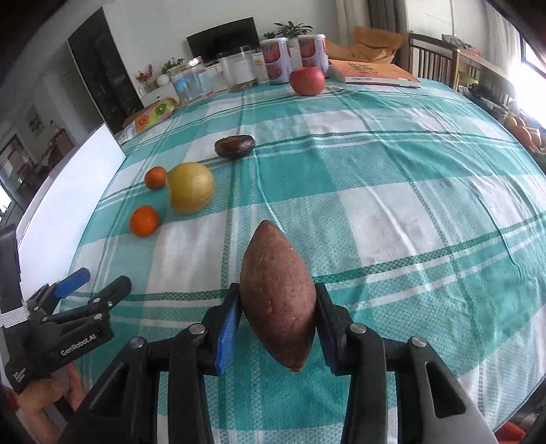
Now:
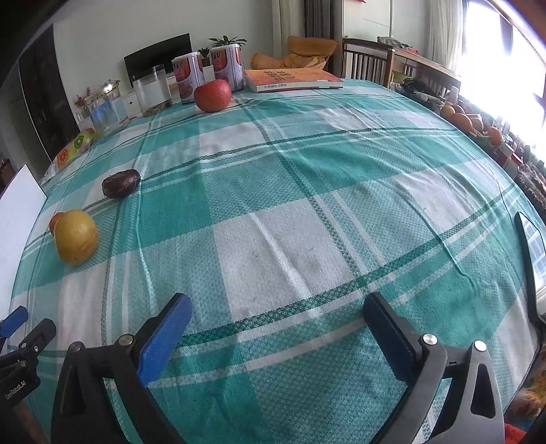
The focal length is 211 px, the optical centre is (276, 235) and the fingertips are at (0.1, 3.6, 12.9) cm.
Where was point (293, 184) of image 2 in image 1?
[397, 169]
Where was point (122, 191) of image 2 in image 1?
[240, 152]
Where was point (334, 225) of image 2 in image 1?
[429, 206]
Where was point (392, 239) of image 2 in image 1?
[468, 225]
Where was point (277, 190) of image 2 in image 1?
[385, 172]
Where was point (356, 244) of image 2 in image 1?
[445, 223]
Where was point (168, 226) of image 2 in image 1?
[294, 187]
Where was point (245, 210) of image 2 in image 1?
[363, 184]
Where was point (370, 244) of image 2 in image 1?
[454, 225]
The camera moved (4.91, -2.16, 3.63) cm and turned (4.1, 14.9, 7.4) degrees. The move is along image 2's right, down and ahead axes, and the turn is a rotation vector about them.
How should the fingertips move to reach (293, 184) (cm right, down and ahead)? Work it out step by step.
Match in image 1: (397, 169)
Lens distortion: too large to triangulate
Depth by eye ≈ 17.4 cm
Right of the camera = (x − centre x) × depth ÷ focal length = (293 − 276) × 17.4 ÷ 211 = 1.4 cm
Down from the camera = (y − centre y) × depth ÷ focal length = (184 − 235) × 17.4 ÷ 211 = -4.2 cm
Offset = (right, down, depth) − fingertips = (1.4, -4.2, 17.4) − (0.1, 3.6, 12.9) = (1.3, -7.8, 4.5) cm
Is that point where the fingertips would close? no
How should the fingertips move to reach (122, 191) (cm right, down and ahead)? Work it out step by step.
Match in image 1: (240, 152)
Lens distortion: too large to triangulate
Depth by eye ≈ 16.7 cm
Right of the camera ≈ -15.4 cm
Down from the camera ≈ -4.4 cm
Offset = (right, down, depth) − fingertips = (-15.4, -4.4, 16.7) − (0.1, 3.6, 12.9) = (-15.5, -8.0, 3.8) cm
Is that point where the fingertips would close? no
